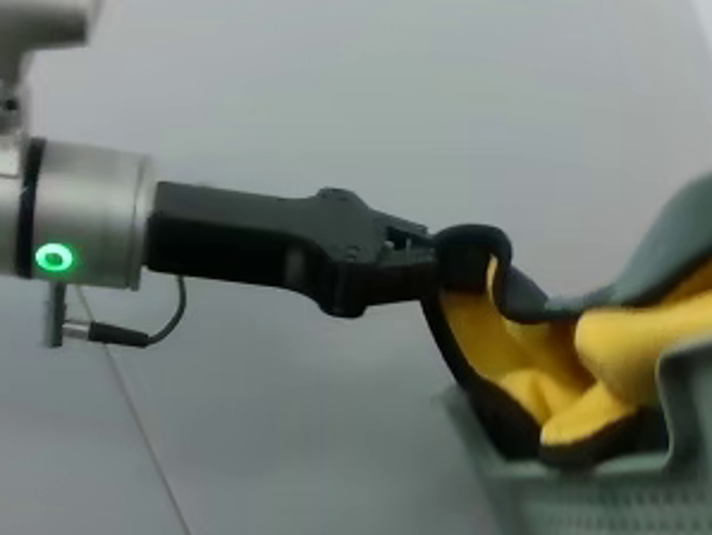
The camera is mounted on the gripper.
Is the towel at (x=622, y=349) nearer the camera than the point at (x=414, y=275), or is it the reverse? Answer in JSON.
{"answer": "towel at (x=622, y=349)"}

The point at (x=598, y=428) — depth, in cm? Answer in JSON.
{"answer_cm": 51.3}

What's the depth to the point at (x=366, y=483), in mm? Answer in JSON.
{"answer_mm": 800}

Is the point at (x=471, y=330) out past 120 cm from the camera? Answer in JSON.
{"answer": false}

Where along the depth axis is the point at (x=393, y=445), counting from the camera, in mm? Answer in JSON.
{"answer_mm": 807}

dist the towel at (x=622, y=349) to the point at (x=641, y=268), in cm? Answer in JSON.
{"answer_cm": 9.0}

